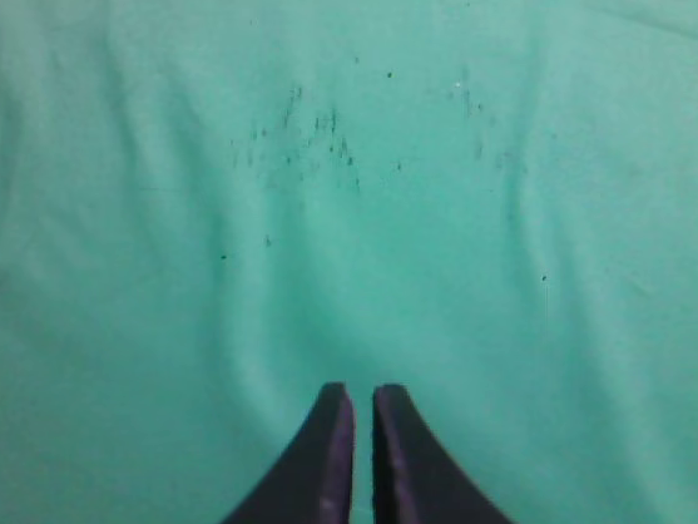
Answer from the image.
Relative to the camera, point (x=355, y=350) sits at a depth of 26.2 centimeters.
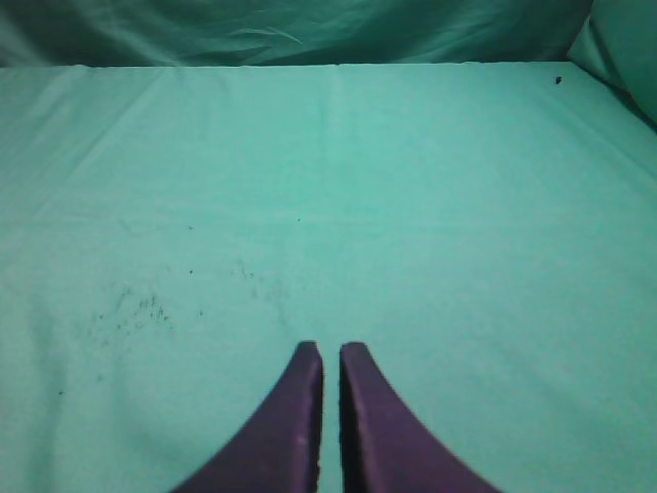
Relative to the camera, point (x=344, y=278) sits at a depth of 34.5 centimeters.
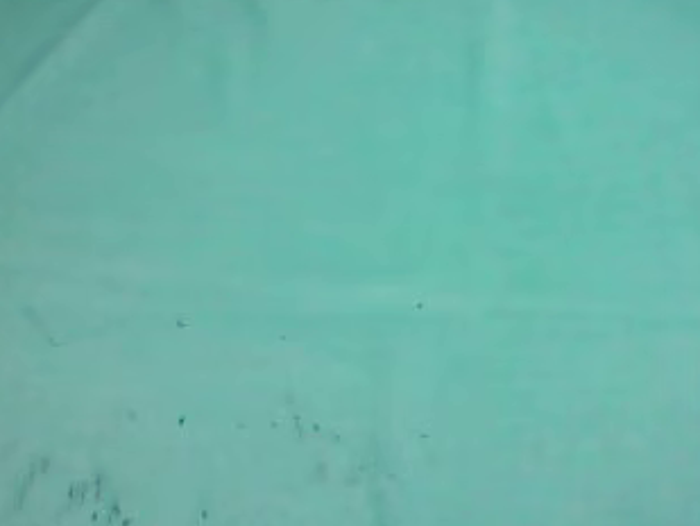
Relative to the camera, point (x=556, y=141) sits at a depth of 49.2 centimeters.
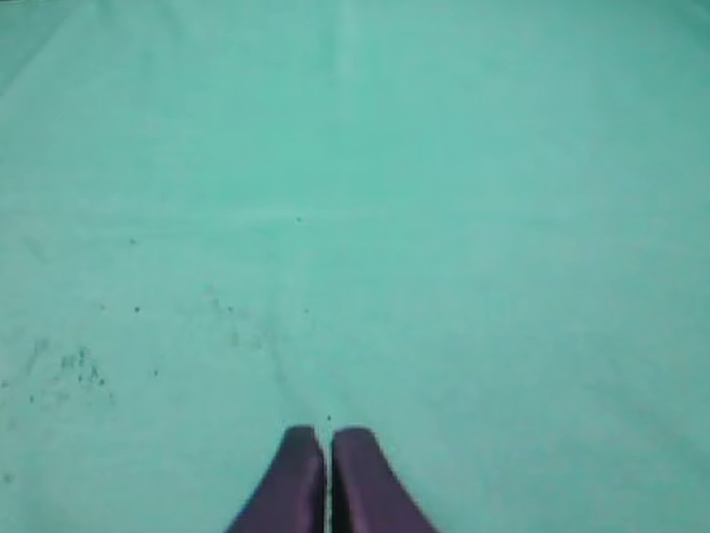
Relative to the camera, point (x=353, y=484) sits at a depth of 9.6 centimeters.
